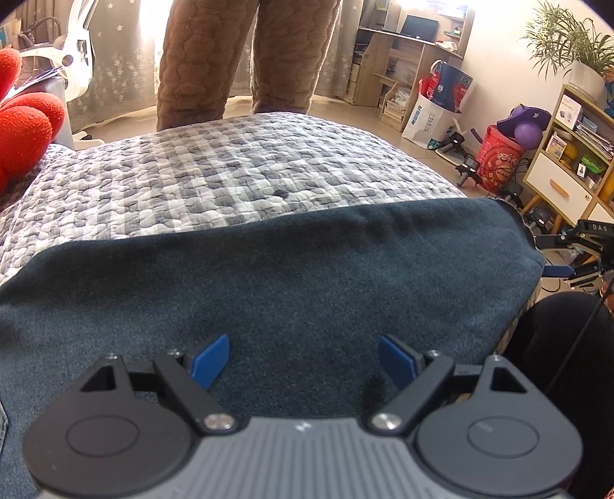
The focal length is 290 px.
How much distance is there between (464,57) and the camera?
1295 millimetres

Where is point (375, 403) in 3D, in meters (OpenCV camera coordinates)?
(0.043, 0.077, 0.150)

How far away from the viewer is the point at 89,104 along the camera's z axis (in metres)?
1.23

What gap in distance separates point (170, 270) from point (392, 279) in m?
0.17

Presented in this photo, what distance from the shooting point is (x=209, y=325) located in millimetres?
168

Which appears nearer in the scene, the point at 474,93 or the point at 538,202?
the point at 538,202

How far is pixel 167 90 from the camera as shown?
0.43 m

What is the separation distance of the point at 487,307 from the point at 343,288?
13.1 cm

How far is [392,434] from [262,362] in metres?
0.12

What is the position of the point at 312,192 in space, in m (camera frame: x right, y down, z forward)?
(0.011, -0.084, 0.296)

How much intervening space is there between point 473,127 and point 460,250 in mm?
1797

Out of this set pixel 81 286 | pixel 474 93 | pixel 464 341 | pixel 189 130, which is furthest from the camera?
pixel 474 93

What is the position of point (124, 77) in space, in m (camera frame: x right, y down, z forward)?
(-1.139, -1.235, 1.247)

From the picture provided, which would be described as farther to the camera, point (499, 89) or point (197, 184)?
point (499, 89)

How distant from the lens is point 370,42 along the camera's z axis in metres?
1.72

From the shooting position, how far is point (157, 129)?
0.50 metres

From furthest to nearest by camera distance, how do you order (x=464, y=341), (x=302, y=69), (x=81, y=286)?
(x=302, y=69)
(x=464, y=341)
(x=81, y=286)

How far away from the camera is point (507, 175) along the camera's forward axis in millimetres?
1256

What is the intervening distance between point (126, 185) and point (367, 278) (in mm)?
281

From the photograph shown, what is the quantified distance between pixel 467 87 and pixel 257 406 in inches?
78.67

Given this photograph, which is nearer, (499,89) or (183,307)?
(183,307)

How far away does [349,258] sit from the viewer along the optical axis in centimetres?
22.8

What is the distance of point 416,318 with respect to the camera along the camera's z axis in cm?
19.7
